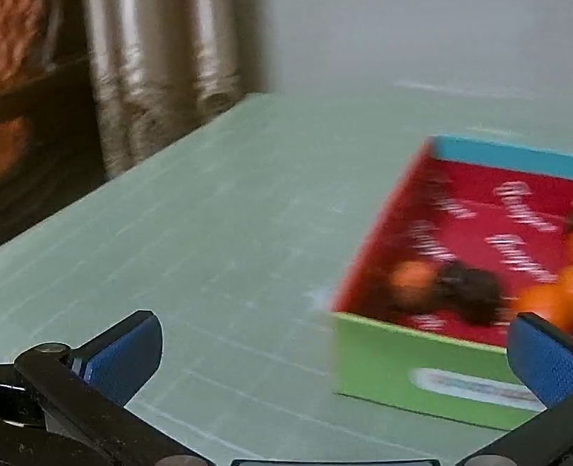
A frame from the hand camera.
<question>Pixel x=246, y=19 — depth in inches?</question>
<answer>29.9 in</answer>
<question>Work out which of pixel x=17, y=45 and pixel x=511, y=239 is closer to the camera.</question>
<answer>pixel x=511, y=239</answer>
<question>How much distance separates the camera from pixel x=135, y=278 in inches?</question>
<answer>14.6 in</answer>
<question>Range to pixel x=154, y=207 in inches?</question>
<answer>18.1 in</answer>
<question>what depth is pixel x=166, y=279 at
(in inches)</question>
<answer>14.5 in</answer>
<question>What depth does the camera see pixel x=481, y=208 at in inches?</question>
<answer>16.6 in</answer>
